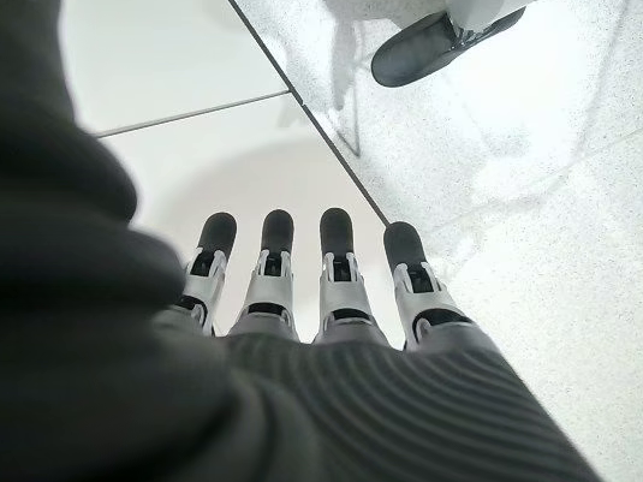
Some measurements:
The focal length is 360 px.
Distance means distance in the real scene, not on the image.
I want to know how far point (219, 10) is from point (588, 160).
That's roughly 0.462 m.
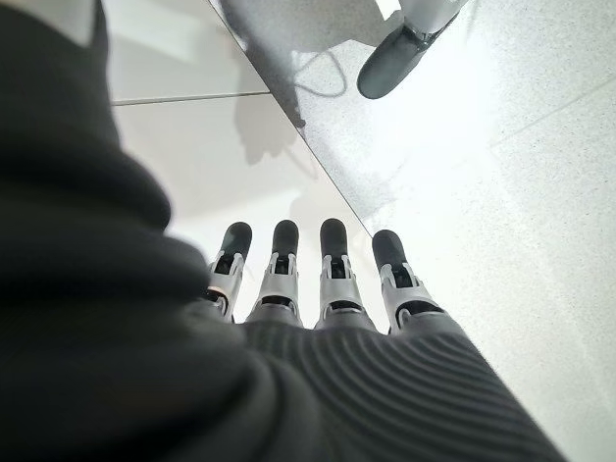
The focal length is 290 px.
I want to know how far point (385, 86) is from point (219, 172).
That's roughly 0.356 m.
